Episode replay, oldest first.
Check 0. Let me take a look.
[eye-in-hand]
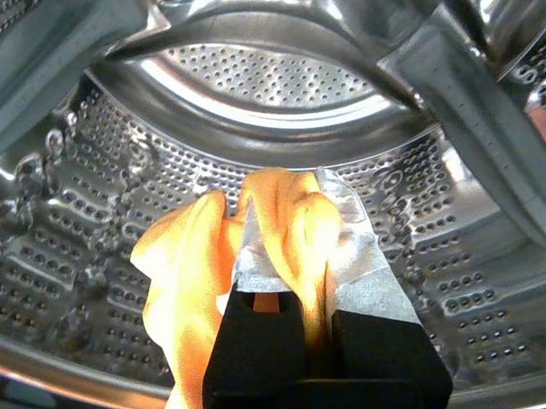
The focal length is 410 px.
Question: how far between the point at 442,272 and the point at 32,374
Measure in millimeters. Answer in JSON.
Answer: {"value_mm": 334}

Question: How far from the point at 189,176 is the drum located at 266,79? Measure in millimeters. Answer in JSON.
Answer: {"value_mm": 166}

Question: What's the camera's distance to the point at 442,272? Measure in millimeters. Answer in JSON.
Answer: {"value_mm": 382}

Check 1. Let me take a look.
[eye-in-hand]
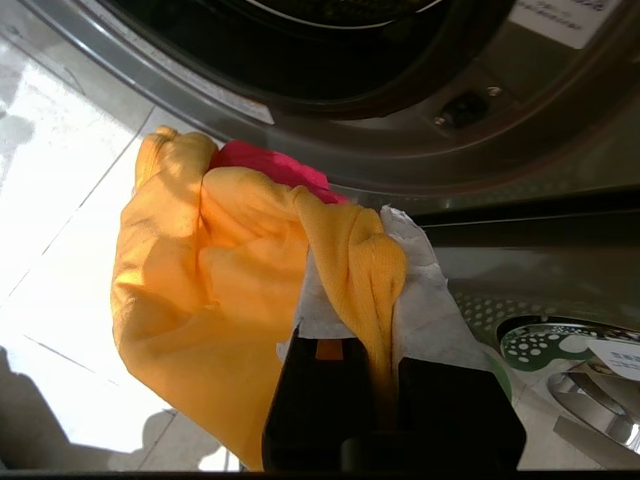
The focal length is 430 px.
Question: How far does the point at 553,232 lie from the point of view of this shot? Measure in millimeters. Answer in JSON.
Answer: {"value_mm": 347}

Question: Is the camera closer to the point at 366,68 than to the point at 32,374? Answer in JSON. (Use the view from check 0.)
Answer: {"value": false}

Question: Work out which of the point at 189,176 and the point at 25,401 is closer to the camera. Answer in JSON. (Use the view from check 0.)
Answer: {"value": "point at 25,401"}

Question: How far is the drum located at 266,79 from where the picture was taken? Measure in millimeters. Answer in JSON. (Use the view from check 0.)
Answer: {"value_mm": 544}

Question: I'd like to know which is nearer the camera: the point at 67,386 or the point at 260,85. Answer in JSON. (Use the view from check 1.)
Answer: {"value": "point at 260,85"}

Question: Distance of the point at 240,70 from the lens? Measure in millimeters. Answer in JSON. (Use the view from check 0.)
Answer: {"value_mm": 536}

